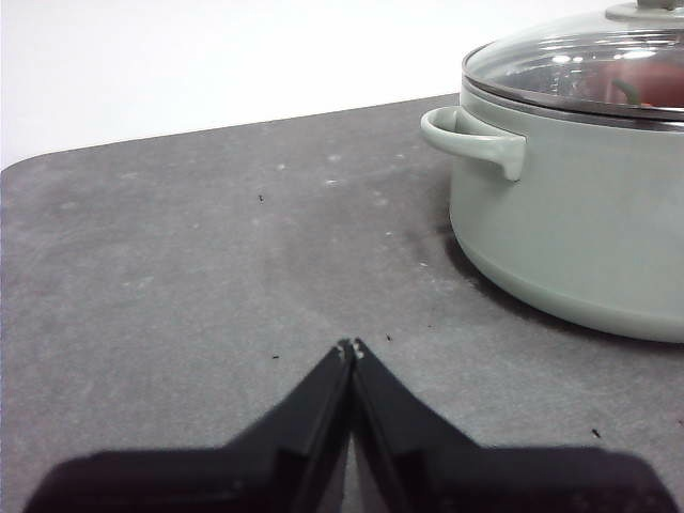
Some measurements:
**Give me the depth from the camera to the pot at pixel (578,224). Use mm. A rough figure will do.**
Approximately 254 millimetres

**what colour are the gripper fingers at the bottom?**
they're black.

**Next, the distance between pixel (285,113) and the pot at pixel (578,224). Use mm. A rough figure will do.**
Approximately 605 millimetres

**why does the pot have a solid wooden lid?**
it doesn't, the lid is see-through

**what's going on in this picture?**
a big pale grey-green pot with a clear lid sits on the right side of a grey surface, partly cut off by the edge of the photo. something red with a bit of green shows through the lid. the dark gripper fingers are at the bottom, closed together and not holding anything visible.

